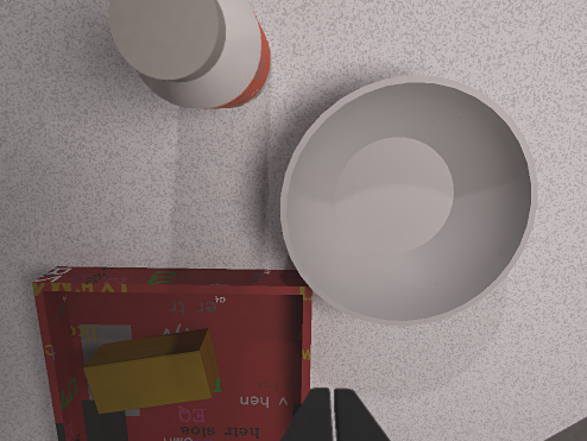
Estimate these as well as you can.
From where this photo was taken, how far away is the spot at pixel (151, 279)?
9.5 inches.
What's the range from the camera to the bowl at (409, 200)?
9.6 inches.
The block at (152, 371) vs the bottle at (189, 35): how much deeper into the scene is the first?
4.6 inches.
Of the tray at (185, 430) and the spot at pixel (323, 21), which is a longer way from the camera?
The tray at (185, 430).
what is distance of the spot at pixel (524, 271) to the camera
10.1 inches.
